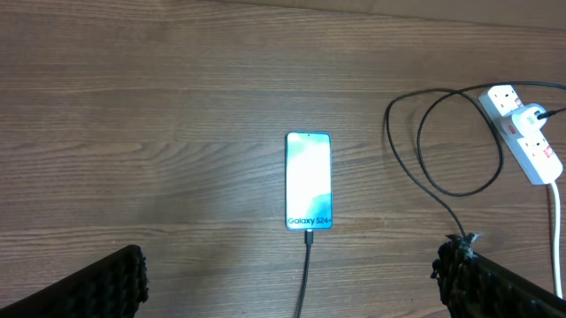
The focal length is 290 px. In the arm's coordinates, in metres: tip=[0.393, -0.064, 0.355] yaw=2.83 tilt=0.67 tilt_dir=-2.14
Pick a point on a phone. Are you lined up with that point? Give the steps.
Phone: pixel (309, 155)
Where the gripper would land if lowered straight down: (235, 222)
Gap right in the image ≈ 0.116 m
Gap up in the image ≈ 0.110 m
Image right, in the arm's axes = (cos(yaw), sin(yaw)) = (cos(2.83), sin(2.83)) = (-0.952, 0.307)
Image up, in the arm's axes = (-sin(yaw), cos(yaw)) = (-0.307, -0.952)
Move = gap right × image right + gap up × image up = 0.116 × (-0.952, 0.307) + 0.110 × (-0.307, -0.952) = (-0.144, -0.069) m
New position = tip + move = (0.393, -0.064) + (-0.144, -0.069) = (0.249, -0.133) m
Distance to move = √((-0.144)² + (-0.069)²) = 0.160 m
Lined up (within 0.02 m)? 0.160 ≥ 0.02, so no
